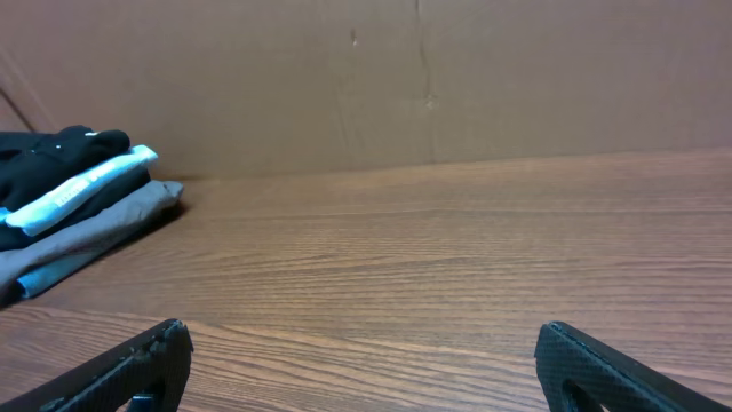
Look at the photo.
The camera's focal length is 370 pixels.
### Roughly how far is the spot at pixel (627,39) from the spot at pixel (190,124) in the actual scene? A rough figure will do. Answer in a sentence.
The straight-line distance between the spot at pixel (627,39) and the spot at pixel (190,124) is 72 cm.

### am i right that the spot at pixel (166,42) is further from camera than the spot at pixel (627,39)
yep

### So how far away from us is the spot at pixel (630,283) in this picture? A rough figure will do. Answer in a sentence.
The distance between the lens and the spot at pixel (630,283) is 32 cm.

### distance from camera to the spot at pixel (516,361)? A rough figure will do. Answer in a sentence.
Seen from the camera, the spot at pixel (516,361) lies at a depth of 28 cm.

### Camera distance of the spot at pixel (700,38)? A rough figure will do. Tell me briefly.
The depth of the spot at pixel (700,38) is 45 cm.

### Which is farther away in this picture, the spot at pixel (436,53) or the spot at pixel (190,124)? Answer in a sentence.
Depth comparison of the spot at pixel (436,53) and the spot at pixel (190,124): the farther is the spot at pixel (190,124).

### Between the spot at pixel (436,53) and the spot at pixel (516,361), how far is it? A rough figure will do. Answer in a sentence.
Taking depth into account, the spot at pixel (516,361) and the spot at pixel (436,53) are 43 cm apart.

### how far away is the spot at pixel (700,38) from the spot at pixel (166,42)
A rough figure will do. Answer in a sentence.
The direct distance between the spot at pixel (166,42) and the spot at pixel (700,38) works out to 78 cm.

